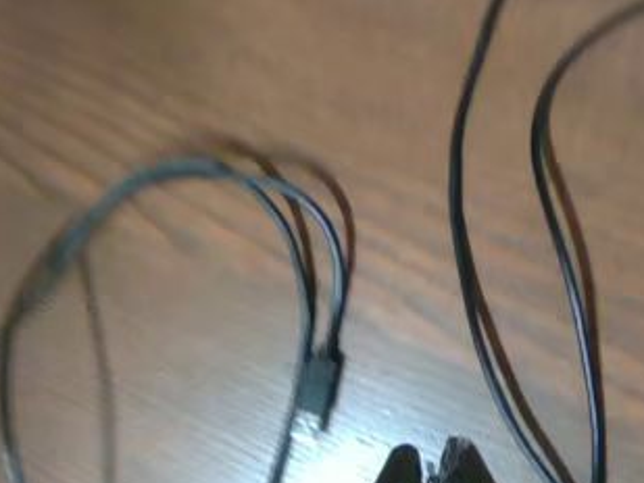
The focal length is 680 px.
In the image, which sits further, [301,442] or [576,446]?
[301,442]

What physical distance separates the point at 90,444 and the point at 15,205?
136mm

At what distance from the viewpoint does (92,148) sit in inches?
14.93

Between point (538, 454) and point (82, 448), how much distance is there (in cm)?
23.8

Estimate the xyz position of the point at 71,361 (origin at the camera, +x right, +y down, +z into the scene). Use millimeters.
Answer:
(-131, 64, 378)

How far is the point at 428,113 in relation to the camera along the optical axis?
0.31 meters

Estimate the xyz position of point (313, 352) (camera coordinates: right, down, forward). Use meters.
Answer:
(-0.003, 0.054, 0.328)

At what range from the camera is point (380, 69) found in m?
0.32

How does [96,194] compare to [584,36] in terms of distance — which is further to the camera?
[96,194]

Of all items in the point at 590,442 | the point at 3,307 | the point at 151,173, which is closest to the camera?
the point at 590,442

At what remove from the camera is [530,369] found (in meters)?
0.29

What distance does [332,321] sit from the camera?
32.4 centimetres

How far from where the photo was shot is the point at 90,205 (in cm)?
37.8

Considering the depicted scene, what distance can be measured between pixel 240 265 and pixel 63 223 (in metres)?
0.11

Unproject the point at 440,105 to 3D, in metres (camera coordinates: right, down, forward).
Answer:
(0.056, -0.063, 0.312)

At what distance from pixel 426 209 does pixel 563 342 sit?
87mm

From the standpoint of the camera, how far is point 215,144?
13.91 inches

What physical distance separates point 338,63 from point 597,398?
0.20m

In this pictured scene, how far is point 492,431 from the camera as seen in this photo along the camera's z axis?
296mm

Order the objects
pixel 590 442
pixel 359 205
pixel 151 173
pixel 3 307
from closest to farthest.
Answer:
pixel 590 442 → pixel 359 205 → pixel 151 173 → pixel 3 307

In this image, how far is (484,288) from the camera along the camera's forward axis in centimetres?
30.1

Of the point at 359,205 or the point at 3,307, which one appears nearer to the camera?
the point at 359,205

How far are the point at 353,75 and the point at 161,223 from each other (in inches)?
4.89
